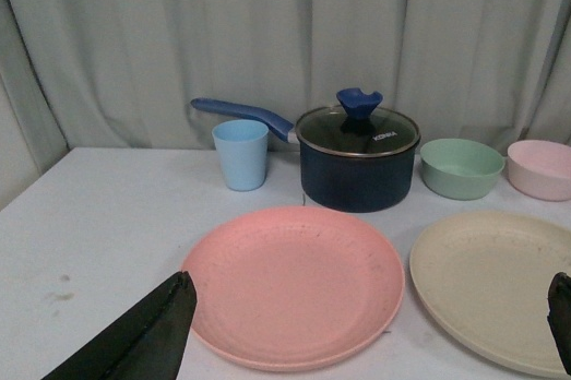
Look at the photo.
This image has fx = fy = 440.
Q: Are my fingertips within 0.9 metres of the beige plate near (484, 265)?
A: yes
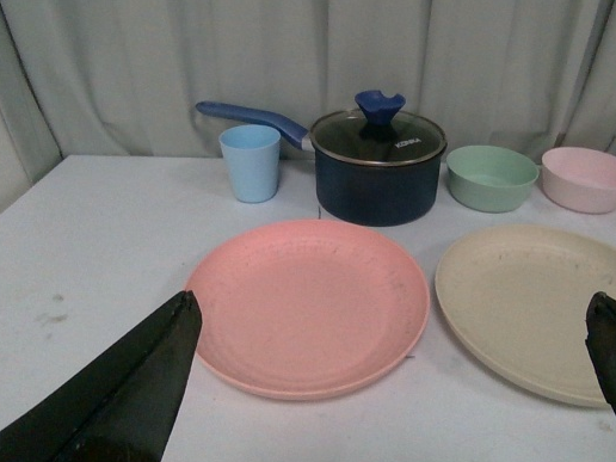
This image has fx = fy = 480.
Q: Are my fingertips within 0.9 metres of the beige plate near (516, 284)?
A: yes
